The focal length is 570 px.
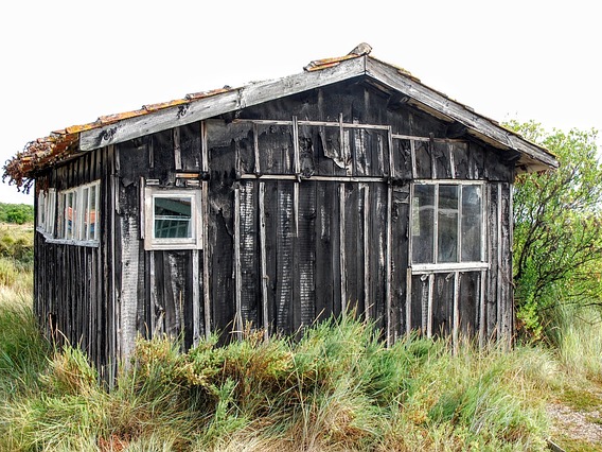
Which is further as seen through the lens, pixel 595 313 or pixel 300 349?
pixel 595 313

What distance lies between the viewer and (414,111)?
7472mm

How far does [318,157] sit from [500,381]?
10.7 feet

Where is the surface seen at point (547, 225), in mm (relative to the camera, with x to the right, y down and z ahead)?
(4118, -9, 9656)

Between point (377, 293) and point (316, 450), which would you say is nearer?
point (316, 450)

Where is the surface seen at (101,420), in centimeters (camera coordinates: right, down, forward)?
(-176, 171, 502)

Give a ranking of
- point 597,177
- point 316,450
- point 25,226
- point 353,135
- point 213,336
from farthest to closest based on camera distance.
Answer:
point 25,226, point 597,177, point 353,135, point 213,336, point 316,450

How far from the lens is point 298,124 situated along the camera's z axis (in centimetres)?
686

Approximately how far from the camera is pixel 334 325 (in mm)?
6983

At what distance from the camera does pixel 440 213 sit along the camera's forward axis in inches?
303

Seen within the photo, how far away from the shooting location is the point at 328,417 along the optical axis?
5.02 m

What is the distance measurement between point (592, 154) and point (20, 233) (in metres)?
28.4

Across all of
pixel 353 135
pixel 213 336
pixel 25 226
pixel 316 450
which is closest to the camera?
pixel 316 450

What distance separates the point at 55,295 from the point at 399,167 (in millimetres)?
5441

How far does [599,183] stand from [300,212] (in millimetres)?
5902

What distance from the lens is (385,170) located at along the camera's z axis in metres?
7.28

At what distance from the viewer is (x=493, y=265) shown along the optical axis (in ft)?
26.4

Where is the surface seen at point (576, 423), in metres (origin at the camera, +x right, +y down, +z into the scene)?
(3.05, 2.19, 6.41)

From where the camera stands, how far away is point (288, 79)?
6483 mm

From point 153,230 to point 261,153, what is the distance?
1.52 meters

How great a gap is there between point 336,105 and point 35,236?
7.58m

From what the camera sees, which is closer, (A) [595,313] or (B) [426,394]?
(B) [426,394]

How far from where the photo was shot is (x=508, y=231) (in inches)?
322
